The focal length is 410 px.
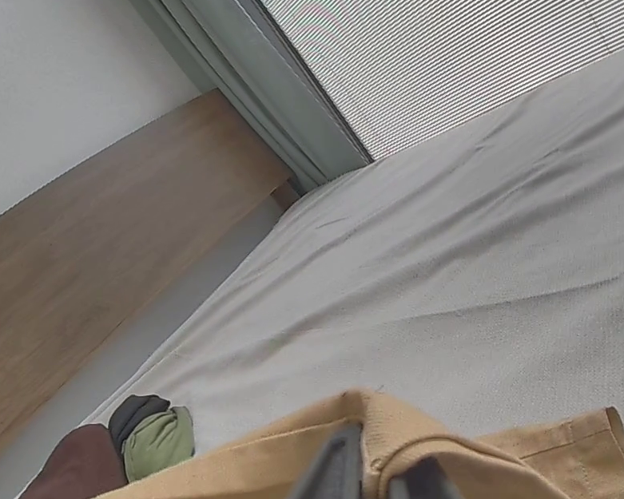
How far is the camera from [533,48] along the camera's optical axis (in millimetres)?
834

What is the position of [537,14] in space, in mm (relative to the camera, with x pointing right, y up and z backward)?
(515, 545, -783)

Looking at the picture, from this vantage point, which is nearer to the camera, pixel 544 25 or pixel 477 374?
pixel 477 374

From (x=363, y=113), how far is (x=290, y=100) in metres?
0.224

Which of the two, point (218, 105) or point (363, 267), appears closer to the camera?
point (363, 267)

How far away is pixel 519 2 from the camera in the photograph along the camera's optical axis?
790 millimetres

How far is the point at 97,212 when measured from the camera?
1012 mm

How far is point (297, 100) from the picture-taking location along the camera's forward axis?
1191 mm

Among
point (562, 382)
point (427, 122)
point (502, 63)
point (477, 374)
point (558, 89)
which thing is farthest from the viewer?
point (427, 122)

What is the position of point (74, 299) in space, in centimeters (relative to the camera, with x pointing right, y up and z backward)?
(-56.2, -12.3, -92.9)

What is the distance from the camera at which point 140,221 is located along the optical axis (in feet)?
3.517

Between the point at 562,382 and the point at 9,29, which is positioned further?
the point at 9,29

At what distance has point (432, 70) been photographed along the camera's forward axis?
1.012 metres

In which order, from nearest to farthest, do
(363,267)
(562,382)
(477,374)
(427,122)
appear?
1. (562,382)
2. (477,374)
3. (363,267)
4. (427,122)

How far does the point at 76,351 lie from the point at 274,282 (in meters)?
0.516

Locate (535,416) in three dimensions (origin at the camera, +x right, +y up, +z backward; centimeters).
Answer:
(13.3, -10.4, -22.2)

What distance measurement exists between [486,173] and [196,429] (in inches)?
21.09

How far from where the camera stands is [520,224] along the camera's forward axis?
401 mm

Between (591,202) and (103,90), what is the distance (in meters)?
1.294

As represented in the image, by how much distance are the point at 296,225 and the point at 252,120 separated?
0.425 metres

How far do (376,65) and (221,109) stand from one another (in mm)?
529

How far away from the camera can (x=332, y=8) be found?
1064mm

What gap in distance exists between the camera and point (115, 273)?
3.285 feet
